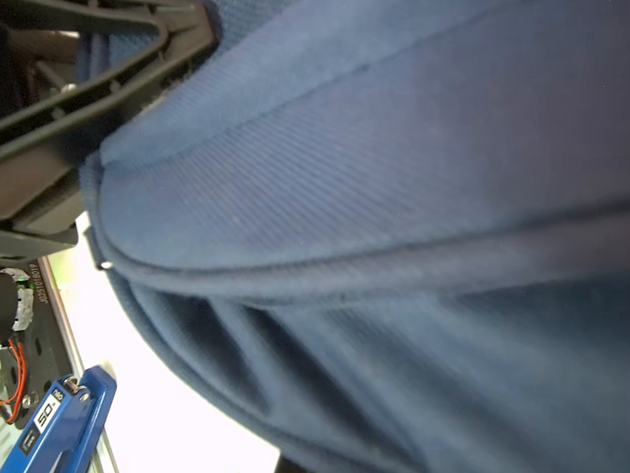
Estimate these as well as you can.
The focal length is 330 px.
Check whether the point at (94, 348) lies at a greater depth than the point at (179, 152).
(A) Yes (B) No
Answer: A
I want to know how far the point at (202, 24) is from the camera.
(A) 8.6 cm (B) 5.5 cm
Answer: A
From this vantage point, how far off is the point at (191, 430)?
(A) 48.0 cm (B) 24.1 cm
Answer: B
